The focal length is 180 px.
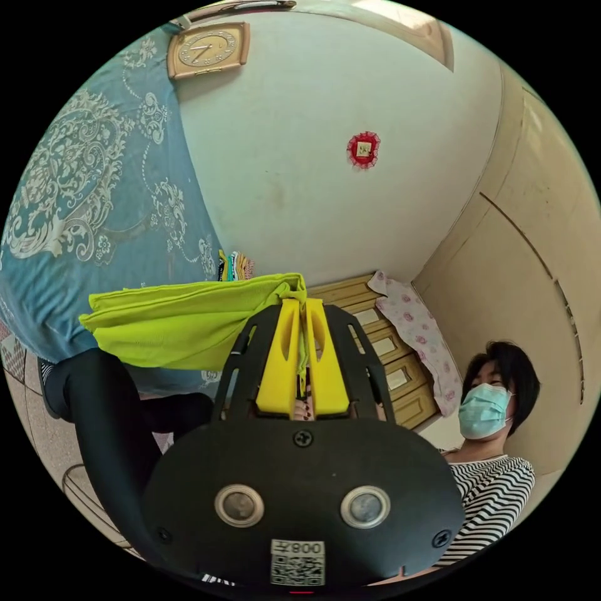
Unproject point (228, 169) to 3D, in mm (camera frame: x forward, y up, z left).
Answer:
(1078, 1078, 579)

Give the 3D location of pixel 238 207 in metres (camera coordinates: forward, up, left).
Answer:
(1.407, 0.893, 0.575)

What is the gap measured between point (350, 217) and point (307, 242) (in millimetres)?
594

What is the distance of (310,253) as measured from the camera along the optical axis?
7.244 ft

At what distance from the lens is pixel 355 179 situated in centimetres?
143.9

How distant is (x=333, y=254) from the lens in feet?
7.64

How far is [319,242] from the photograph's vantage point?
2078 mm

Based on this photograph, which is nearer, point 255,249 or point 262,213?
point 262,213

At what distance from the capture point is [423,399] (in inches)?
77.29

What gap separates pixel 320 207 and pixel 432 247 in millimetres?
2657

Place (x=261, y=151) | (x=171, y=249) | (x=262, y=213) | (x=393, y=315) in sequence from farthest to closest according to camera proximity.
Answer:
(x=393, y=315) > (x=262, y=213) > (x=261, y=151) > (x=171, y=249)

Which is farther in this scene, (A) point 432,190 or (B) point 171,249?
(A) point 432,190

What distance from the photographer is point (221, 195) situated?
124.4cm

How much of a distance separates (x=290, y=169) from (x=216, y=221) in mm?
821

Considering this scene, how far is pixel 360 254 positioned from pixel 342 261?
0.30m

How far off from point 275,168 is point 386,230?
1685mm

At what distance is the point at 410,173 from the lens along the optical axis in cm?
142.1

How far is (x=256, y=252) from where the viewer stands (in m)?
1.94

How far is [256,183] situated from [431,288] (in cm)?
376.9

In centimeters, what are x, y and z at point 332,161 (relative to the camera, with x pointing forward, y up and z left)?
(124.8, 127.7, -27.1)

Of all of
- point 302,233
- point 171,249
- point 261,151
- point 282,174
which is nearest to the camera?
point 171,249

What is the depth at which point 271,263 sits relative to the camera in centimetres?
216.9
